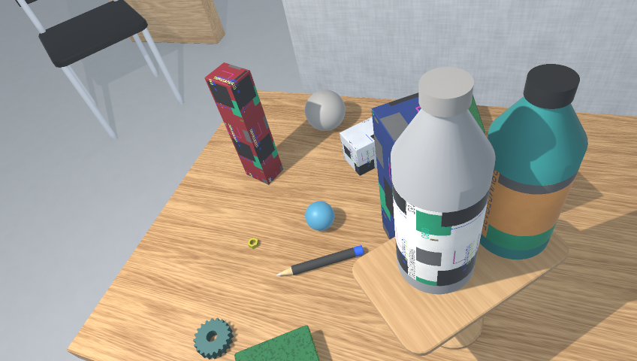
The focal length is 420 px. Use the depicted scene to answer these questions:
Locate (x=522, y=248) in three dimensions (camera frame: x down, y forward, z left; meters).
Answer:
(0.057, 0.355, -0.171)

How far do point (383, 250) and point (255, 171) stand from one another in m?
0.30

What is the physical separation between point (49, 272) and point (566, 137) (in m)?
1.87

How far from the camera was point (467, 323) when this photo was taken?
340mm

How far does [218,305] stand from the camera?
1.741 feet

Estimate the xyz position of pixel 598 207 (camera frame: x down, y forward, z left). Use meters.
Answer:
(0.033, 0.532, -0.351)

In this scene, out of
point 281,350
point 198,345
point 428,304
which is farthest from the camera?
point 198,345

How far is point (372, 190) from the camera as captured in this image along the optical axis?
61.1cm

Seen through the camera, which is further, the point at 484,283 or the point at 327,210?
the point at 327,210

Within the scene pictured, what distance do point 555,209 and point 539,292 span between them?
0.20 meters

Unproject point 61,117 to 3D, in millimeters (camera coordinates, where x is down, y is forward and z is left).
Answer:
(-351, 2374, 1436)

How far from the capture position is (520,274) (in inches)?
14.13

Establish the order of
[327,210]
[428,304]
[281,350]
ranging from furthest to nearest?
[327,210] > [281,350] > [428,304]

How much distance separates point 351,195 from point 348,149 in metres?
0.07

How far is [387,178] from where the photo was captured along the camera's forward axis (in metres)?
0.45

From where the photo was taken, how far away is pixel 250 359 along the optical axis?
454mm

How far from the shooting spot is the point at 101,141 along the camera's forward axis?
2159mm

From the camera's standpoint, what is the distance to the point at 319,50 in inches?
40.58

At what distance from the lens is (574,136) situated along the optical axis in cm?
28.0

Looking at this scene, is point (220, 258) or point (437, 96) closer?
point (437, 96)

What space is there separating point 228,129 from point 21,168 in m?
2.04

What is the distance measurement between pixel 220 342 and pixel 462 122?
0.38 meters

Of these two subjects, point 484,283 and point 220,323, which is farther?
point 220,323
